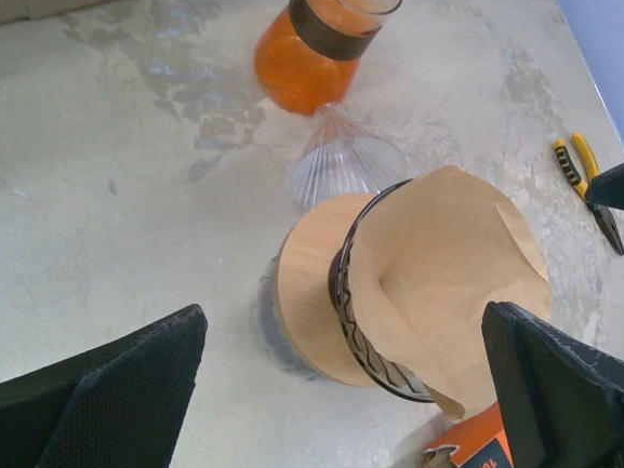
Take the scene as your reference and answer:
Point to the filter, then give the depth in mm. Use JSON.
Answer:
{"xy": [452, 284], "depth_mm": 251}

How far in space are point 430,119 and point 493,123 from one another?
90 millimetres

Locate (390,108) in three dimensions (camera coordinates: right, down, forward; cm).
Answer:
(8.1, -12.7, 46.4)

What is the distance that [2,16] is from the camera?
34.5 cm

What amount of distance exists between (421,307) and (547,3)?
593 mm

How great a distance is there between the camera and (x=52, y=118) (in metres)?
0.351

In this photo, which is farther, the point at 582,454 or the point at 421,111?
the point at 421,111

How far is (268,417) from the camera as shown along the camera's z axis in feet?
1.126

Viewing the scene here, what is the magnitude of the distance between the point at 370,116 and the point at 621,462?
1.361 feet

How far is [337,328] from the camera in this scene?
0.265 metres

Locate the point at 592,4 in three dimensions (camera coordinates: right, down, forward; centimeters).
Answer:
(42.0, -34.6, 64.2)

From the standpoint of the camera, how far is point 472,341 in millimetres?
231

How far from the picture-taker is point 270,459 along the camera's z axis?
1.102 feet

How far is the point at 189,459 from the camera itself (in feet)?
1.046

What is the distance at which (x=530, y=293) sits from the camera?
22.6 cm

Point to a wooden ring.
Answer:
(306, 295)

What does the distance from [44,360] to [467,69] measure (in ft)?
1.600

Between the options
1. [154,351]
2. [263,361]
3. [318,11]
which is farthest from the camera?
[263,361]

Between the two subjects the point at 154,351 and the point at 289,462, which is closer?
the point at 154,351
